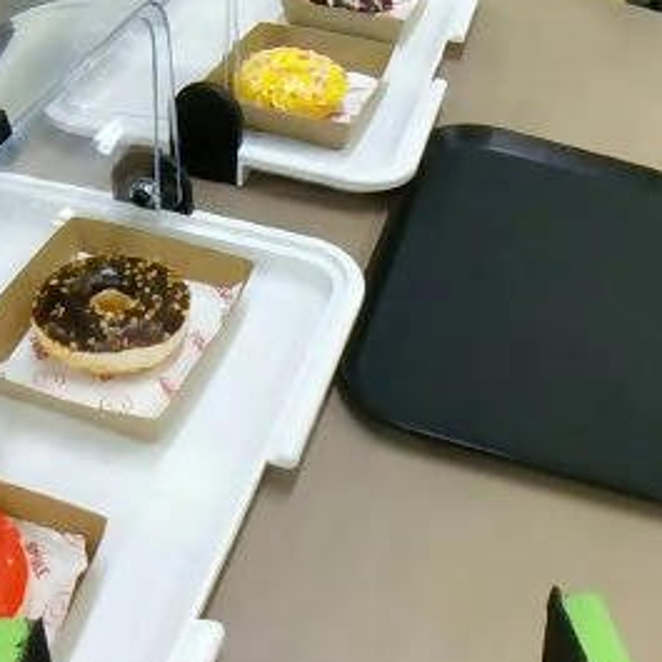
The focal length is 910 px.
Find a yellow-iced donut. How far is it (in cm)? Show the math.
Location: (283, 78)
Edge pixels: (237, 69), (345, 91)
Size in pixels = √((345 - 237)² + (91 - 69)²) = 110 px
Real size ≈ 9.1 cm
Distance from the camera = focal length · real size / size in pixels = 910 · 9.1 / 110 = 75.3 cm
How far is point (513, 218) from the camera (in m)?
0.648
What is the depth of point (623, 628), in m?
0.416
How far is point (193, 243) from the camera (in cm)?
56.9
